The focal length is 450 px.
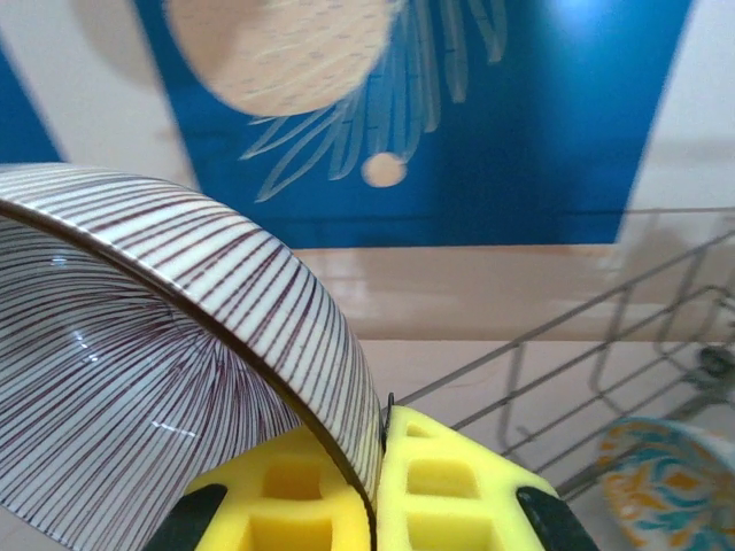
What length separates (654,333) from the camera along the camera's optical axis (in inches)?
19.31

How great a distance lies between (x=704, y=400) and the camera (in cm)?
41.1

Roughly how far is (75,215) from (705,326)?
562mm

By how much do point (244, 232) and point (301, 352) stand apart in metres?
0.02

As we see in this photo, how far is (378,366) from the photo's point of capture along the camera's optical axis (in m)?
0.51

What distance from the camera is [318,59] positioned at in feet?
1.19

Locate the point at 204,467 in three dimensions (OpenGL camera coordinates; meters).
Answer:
(-0.045, -0.054, -0.126)

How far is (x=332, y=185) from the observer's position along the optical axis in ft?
1.43

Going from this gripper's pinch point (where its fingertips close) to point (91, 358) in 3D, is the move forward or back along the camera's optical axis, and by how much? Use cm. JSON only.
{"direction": "forward", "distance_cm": 2.8}

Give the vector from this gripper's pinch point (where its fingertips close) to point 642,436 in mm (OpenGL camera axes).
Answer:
(192, -79, -218)

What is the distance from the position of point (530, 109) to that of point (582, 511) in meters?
0.33

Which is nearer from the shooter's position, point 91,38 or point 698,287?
point 91,38

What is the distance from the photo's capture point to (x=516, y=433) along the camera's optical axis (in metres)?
0.42

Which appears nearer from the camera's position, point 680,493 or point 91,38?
point 680,493

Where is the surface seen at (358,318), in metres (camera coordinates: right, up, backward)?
(-0.008, -0.052, -0.542)

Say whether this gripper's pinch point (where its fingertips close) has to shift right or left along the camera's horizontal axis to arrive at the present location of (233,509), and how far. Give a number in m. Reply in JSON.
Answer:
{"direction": "left", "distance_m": 0.019}

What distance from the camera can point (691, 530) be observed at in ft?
1.02

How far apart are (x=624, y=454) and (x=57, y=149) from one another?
56.3cm

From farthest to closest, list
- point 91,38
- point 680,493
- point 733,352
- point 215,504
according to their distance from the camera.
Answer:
point 733,352 > point 91,38 > point 680,493 > point 215,504

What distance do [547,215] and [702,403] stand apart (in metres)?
0.22

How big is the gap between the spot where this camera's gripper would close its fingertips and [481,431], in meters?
0.38

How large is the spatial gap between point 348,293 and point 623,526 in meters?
0.33

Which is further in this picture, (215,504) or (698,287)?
(698,287)

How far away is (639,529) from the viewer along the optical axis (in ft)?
1.06

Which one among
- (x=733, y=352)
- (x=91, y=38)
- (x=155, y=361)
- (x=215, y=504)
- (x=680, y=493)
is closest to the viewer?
(x=215, y=504)

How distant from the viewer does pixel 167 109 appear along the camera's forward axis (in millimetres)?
401

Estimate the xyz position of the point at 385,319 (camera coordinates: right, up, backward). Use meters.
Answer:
(0.024, -0.053, -0.540)
